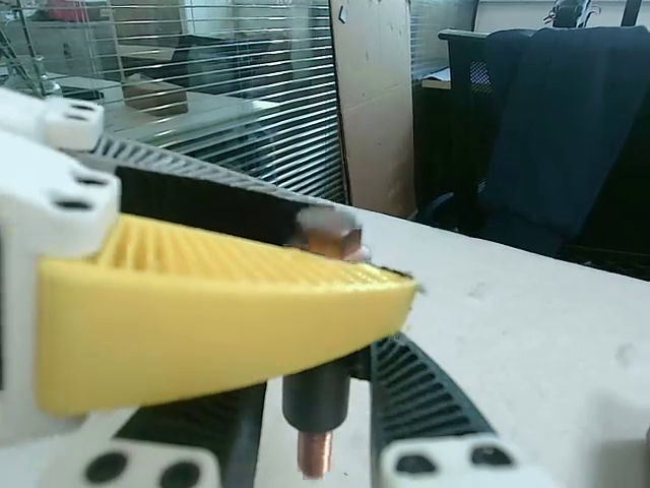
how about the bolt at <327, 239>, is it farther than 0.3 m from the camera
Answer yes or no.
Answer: no
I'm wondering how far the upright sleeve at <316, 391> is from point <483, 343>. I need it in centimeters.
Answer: 23.2 cm
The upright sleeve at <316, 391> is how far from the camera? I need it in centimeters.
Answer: 12.5 cm
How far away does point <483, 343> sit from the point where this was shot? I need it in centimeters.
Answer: 32.7 cm
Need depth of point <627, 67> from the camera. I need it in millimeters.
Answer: 588 mm
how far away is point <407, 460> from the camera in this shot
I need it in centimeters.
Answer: 7.5 cm
